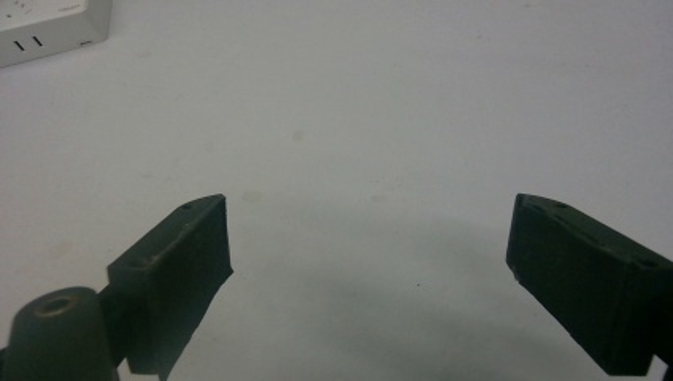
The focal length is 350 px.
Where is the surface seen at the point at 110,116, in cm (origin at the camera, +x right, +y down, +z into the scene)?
(-14.2, -4.7, 21.7)

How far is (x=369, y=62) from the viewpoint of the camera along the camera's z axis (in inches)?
8.65

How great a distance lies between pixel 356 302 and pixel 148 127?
0.162 meters

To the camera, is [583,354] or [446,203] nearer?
[583,354]

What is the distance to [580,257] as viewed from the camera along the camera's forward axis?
2.85 inches

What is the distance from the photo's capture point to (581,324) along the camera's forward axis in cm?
7.4

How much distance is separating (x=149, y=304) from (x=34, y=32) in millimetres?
297

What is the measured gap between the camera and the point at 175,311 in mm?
69

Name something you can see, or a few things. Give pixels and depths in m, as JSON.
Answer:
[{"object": "strip", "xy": [48, 27], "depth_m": 0.249}]

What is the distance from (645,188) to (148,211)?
8.71 inches

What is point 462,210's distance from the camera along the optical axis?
0.481 feet

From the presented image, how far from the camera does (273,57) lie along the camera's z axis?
0.237 m

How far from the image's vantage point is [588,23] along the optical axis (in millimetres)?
219

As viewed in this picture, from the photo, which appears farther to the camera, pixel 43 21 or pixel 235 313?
pixel 43 21

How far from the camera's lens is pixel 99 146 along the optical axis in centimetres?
19.9

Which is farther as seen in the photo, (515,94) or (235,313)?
(515,94)

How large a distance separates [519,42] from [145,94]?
245 mm

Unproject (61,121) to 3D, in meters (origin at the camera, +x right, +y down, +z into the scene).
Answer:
(-0.175, -0.045, 0.219)
